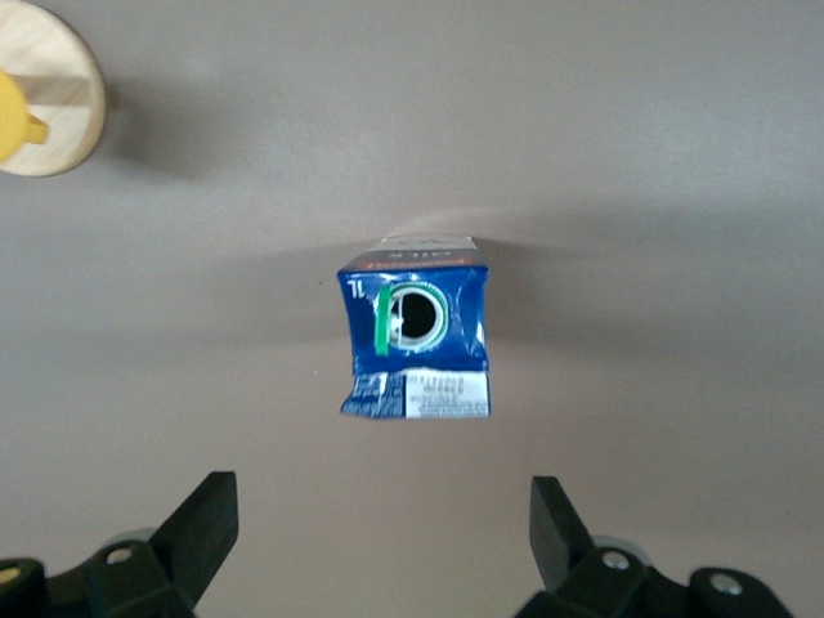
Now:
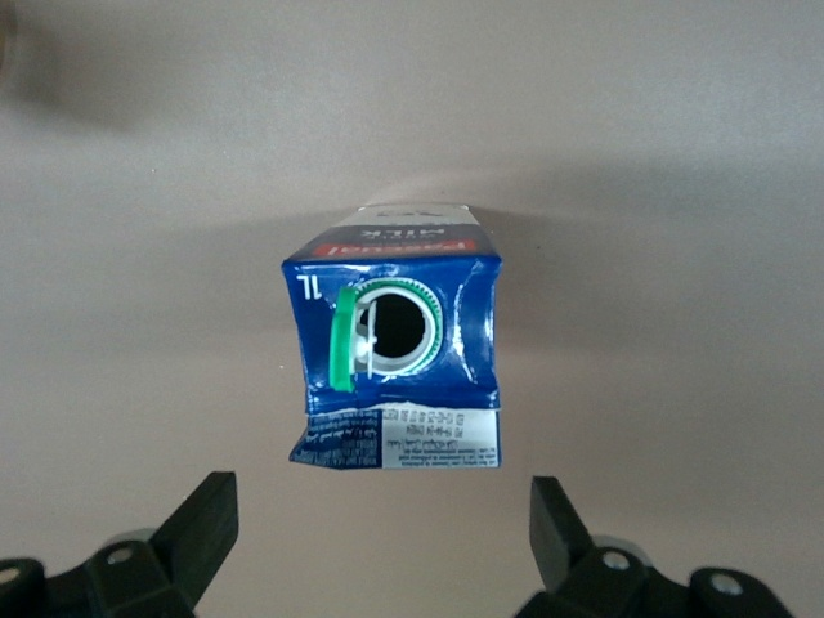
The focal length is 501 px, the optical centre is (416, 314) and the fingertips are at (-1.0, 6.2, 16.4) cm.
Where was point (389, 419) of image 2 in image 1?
[411, 382]
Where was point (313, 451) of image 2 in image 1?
[357, 404]
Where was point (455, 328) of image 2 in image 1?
[457, 317]
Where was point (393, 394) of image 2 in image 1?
[414, 363]
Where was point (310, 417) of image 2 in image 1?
[356, 379]
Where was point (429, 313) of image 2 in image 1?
[439, 306]
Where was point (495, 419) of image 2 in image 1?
[485, 380]
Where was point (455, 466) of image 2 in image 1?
[458, 416]
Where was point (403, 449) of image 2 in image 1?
[421, 403]
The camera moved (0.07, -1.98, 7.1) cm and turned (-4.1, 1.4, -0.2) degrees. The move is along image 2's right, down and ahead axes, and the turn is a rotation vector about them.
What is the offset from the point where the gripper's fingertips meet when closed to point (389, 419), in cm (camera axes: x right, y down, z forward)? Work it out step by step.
In image 1: (411, 382)
Lens distortion: small
Corrected for the turn = (411, 382) rotated by (4.1, -1.4, 0.2) degrees = (399, 346)
Parallax in y = 346 - 419 = -73 px
Pixels from centre = 346 - 314 = 32 px
Depth = (focal length × move down - pixels from centre × move ahead) / parallax = (501 × (-1.98) - 32 × 7.1) / (-73) = (-991.98 - 227.2) / (-73) = -1219.18 / (-73) = 16.7 cm
Right of the camera = (x - centre x) × depth / focal length = (389 - 416) × 16.7 / 501 = -0.9 cm
Down from the camera = (y - centre y) × depth / focal length = (419 - 314) × 16.7 / 501 = 3.5 cm
From the fingertips = (right, down, depth) - fingertips = (-0.9, 3.5, 16.7) - (-1.0, 6.2, 16.4) = (0.1, -2.7, 0.3) cm
If I closed now, would that point be between the fingertips? no
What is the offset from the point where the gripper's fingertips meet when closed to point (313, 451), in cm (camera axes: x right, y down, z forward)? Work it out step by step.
In image 1: (357, 404)
Lens distortion: small
Corrected for the turn = (357, 404) rotated by (4.1, -1.4, 0.2) degrees = (345, 367)
Parallax in y = 367 - 451 = -84 px
Pixels from centre = 367 - 314 = 53 px
Depth = (focal length × move down - pixels from centre × move ahead) / parallax = (501 × (-1.98) - 53 × 7.1) / (-84) = (-991.98 - 376.3) / (-84) = -1368.28 / (-84) = 16.3 cm
Right of the camera = (x - centre x) × depth / focal length = (313 - 416) × 16.3 / 501 = -3.4 cm
Down from the camera = (y - centre y) × depth / focal length = (451 - 314) × 16.3 / 501 = 4.5 cm
From the fingertips = (right, down, depth) - fingertips = (-3.4, 4.5, 16.3) - (-1.0, 6.2, 16.4) = (-2.4, -1.7, -0.1) cm
If I closed now, would that point be between the fingertips? no
